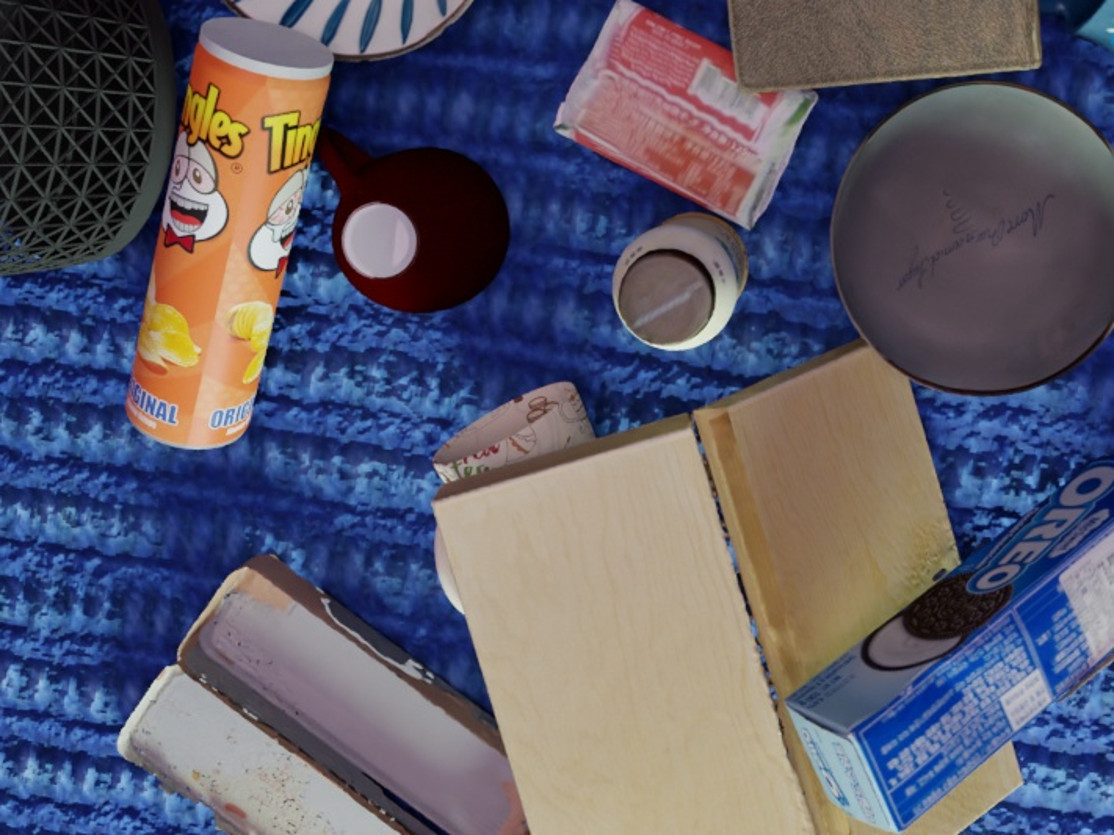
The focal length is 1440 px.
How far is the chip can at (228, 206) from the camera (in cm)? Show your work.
Edges: (271, 24), (177, 447)
Real span across the line of sight ~ 21.5 cm
Span in pixels = sqrt((271 - 177)**2 + (447 - 24)**2) = 433 px
Depth = focal length * real span / span in pixels = 1440 * 21.5 / 433 = 71.5 cm
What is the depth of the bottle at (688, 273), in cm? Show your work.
Edges: (680, 214), (680, 351)
Real span across the line of sight ~ 6.4 cm
Span in pixels = 351 - 214 = 137 px
Depth = focal length * real span / span in pixels = 1440 * 6.4 / 137 = 67.3 cm
